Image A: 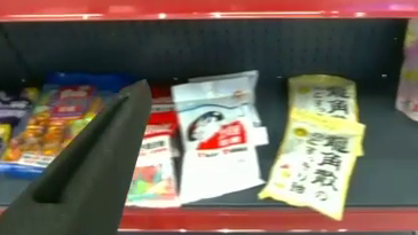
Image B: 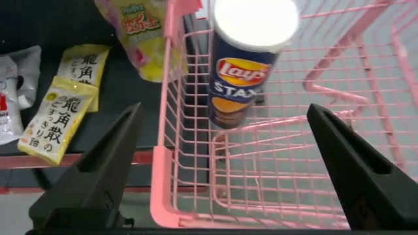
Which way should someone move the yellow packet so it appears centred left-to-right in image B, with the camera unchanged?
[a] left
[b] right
[b] right
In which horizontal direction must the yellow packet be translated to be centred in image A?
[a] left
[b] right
[a] left
